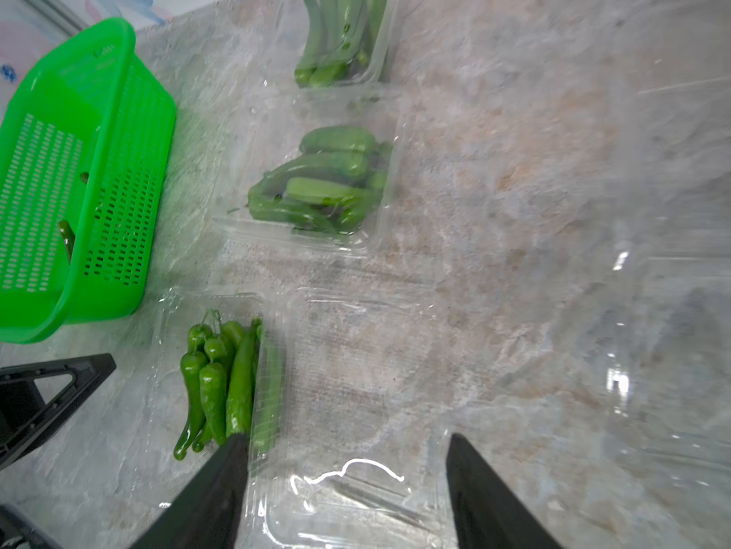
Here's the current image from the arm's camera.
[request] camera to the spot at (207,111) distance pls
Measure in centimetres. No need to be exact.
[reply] 42 cm
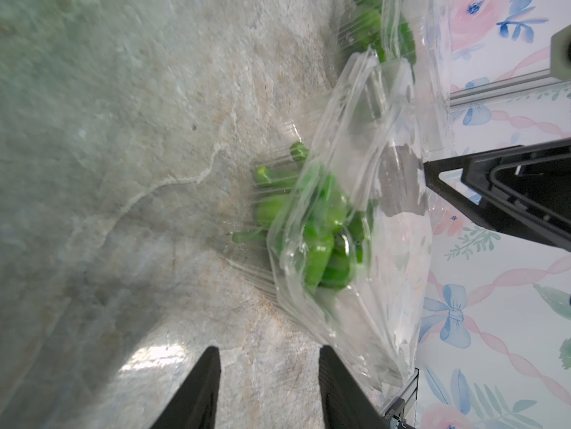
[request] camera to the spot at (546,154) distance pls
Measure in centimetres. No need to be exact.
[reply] 15 cm
